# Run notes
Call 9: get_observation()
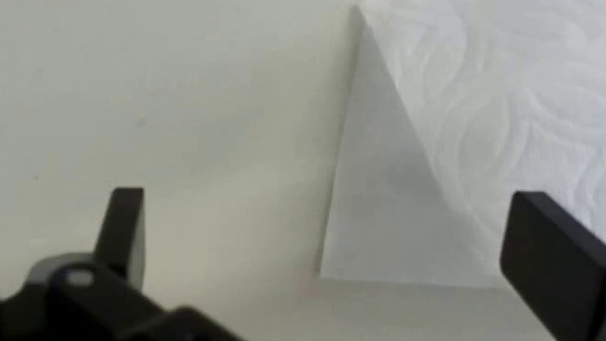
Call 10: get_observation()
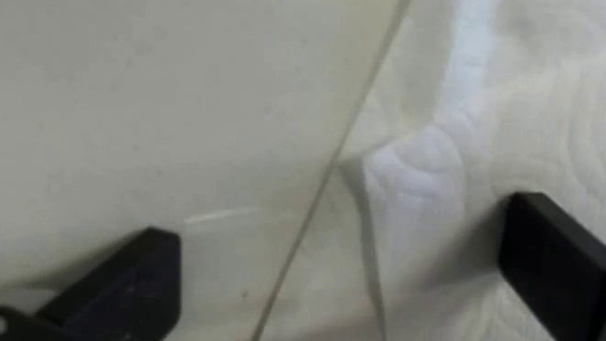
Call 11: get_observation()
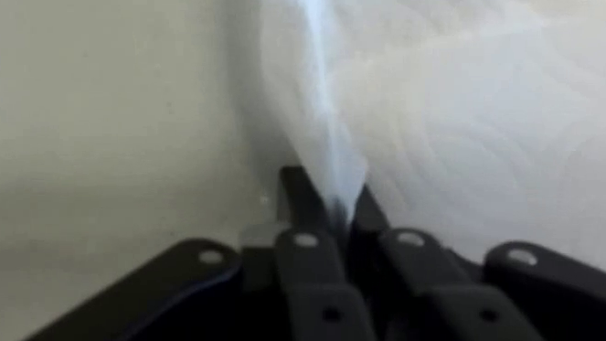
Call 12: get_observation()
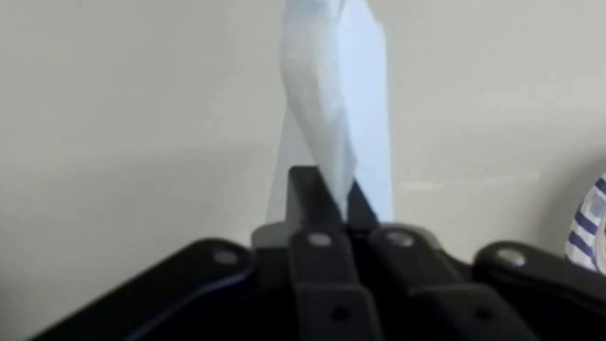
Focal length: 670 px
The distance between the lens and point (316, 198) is 0.151 m.
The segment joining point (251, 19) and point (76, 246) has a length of 0.193 m.
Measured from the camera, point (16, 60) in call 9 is 0.201 m away.
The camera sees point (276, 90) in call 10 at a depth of 0.136 m.
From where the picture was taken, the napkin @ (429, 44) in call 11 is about 0.165 m away.
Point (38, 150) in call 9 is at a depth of 0.215 m.
